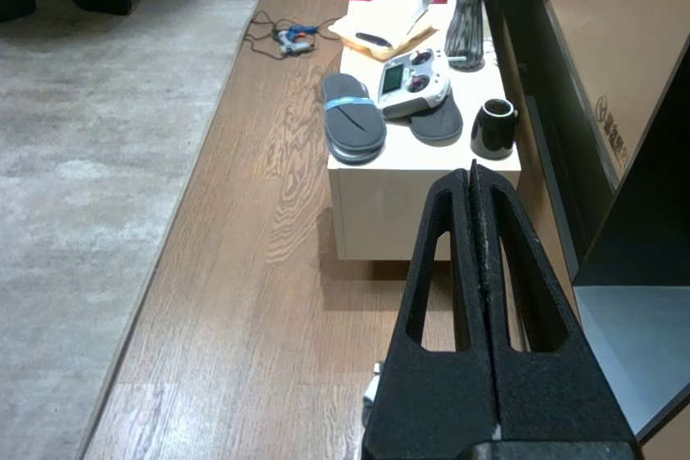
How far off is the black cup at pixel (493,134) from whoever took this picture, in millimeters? 1028mm, roughly.
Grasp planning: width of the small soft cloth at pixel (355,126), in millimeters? Close to 114mm.
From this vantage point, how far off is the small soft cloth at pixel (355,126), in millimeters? Roughly 1038mm from the viewpoint.
